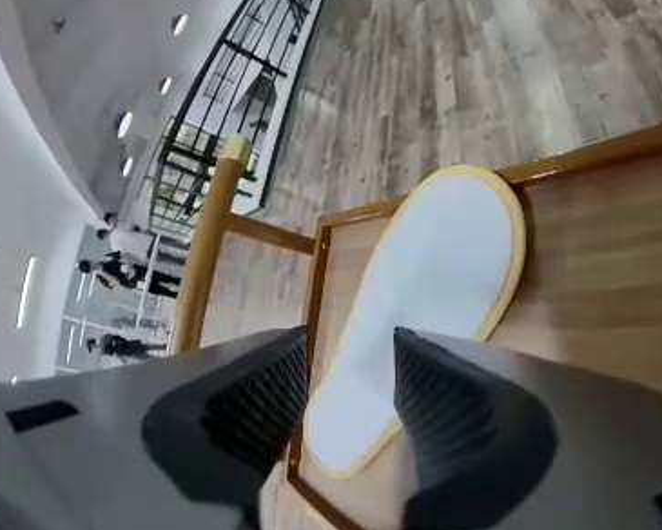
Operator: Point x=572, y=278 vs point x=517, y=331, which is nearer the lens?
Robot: point x=572, y=278
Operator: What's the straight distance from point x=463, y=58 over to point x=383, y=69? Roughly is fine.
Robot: approx. 63 centimetres
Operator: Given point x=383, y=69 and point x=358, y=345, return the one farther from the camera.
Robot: point x=383, y=69
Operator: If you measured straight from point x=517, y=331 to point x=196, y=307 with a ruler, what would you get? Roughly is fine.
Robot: approx. 24 centimetres
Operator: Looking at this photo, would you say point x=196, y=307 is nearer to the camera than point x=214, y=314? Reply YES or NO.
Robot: YES
